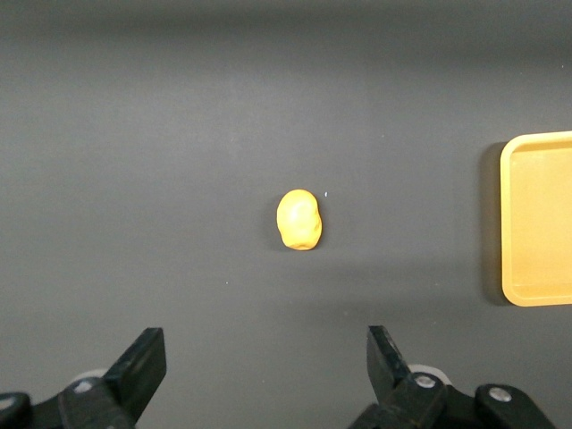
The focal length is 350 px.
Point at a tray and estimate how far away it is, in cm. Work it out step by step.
Pixel: (534, 160)
Edges: (536, 134), (536, 305)
Apparent size = 305 − 134 = 171 px
True size ≈ 25.5 cm
Depth = focal length × true size / apparent size = 350 × 25.5 / 171 = 52.2 cm
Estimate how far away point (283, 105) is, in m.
0.534
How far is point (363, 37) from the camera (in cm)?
52.3
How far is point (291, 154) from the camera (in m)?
0.539
